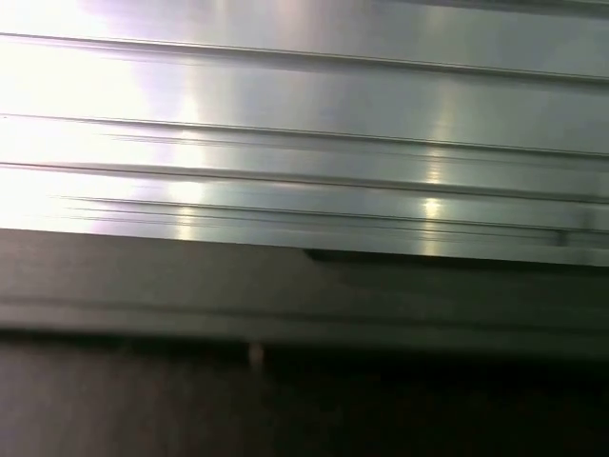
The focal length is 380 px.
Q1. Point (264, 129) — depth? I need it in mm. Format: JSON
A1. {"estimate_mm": 185}

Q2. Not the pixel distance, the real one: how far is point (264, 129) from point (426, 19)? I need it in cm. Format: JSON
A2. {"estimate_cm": 9.7}

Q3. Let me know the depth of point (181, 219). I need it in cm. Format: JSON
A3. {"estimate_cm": 19.8}

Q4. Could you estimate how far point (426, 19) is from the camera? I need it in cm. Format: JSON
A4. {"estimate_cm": 18.4}

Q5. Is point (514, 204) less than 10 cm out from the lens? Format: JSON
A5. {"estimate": false}

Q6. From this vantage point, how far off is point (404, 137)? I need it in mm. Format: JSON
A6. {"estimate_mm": 185}

